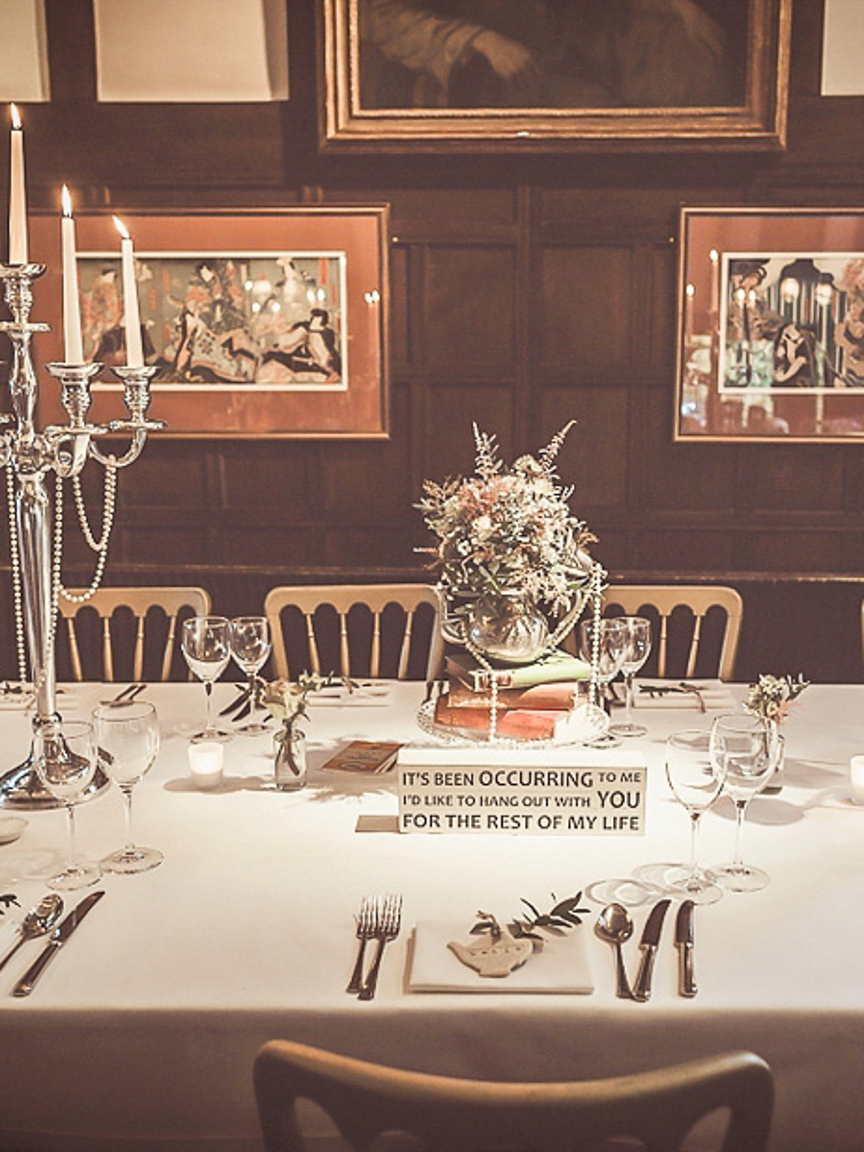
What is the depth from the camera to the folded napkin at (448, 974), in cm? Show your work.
Edges: (409, 957), (590, 961)
True size across the line of sight ≈ 24.1 cm
Size in pixels = sqrt((590 - 409)^2 + (961 - 957)^2) = 181 px
Focal length ≈ 1160 px
Depth = focal length * true size / size in pixels = 1160 * 24.1 / 181 = 154.5 cm
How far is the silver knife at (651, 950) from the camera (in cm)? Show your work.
Edges: (659, 900), (637, 1001)
True size across the line of sight ≈ 14.6 cm
Size in pixels = sqrt((659 - 637)^2 + (1001 - 900)^2) = 103 px
Depth = focal length * true size / size in pixels = 1160 * 14.6 / 103 = 164.4 cm
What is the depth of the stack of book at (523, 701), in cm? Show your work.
Edges: (423, 706), (584, 692)
True size across the line of sight ≈ 34.0 cm
Size in pixels = sqrt((584 - 423)^2 + (706 - 692)^2) = 162 px
Depth = focal length * true size / size in pixels = 1160 * 34.0 / 162 = 243.5 cm
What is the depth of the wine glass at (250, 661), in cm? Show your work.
Edges: (249, 616), (249, 735)
True size across the line of sight ≈ 26.1 cm
Size in pixels = 735 - 616 = 119 px
Depth = focal length * true size / size in pixels = 1160 * 26.1 / 119 = 254.4 cm
